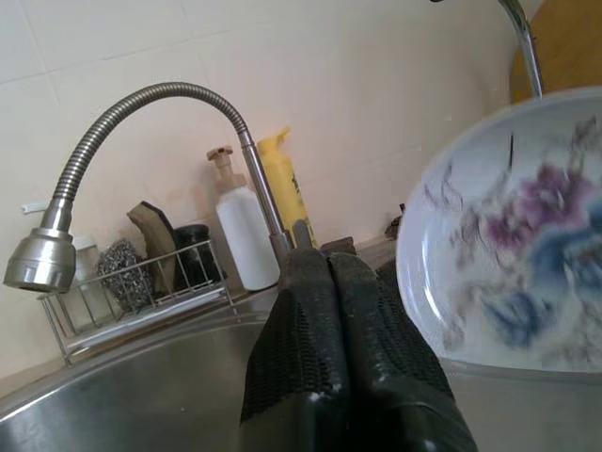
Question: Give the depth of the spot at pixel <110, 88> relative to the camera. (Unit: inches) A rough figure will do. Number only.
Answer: 19

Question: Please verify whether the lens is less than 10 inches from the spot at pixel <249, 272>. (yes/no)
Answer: No

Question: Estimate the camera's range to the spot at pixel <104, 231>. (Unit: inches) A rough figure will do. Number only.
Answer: 19

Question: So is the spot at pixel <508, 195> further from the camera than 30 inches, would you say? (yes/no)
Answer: No

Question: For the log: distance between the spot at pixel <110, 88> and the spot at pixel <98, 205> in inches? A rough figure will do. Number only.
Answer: 6

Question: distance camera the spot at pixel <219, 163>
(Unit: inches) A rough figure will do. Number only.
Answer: 19

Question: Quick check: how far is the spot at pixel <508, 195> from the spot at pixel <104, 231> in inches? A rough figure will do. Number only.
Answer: 18

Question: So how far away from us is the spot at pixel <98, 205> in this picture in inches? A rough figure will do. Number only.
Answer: 19

